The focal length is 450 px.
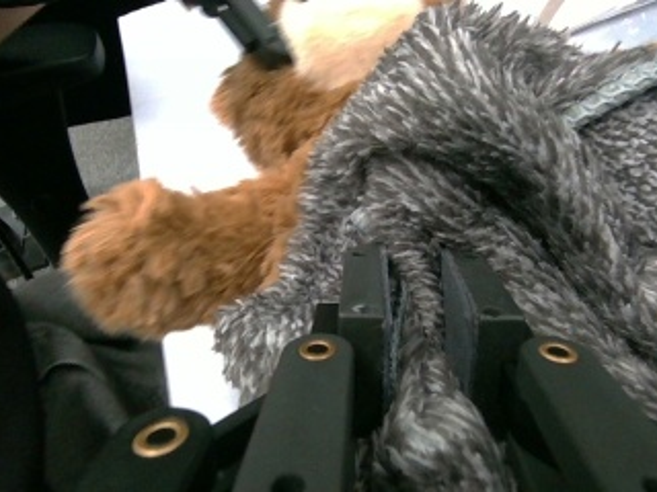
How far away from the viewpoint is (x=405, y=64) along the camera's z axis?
11.1 centimetres

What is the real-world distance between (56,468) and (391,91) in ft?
0.88

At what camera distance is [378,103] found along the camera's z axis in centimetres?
10.9

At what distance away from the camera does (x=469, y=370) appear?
0.248ft

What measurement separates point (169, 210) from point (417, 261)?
94mm

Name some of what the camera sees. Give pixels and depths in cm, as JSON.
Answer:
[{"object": "grey fuzzy cloth", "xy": [590, 193], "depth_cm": 9.2}]

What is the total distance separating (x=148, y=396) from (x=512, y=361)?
303 millimetres

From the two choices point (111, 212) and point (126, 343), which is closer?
point (111, 212)

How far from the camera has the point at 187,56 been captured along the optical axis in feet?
1.35

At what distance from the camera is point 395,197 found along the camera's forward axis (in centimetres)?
10.6

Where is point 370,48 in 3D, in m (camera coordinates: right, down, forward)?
(0.018, -0.081, 0.182)

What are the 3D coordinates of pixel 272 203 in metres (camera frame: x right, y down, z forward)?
(-0.021, -0.016, 0.175)

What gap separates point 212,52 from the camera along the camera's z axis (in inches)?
16.07

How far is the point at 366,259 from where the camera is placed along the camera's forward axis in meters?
0.09

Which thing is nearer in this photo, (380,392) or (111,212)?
(380,392)

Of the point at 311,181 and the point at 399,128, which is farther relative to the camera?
the point at 311,181

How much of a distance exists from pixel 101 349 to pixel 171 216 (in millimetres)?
234

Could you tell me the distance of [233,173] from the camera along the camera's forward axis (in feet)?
0.99
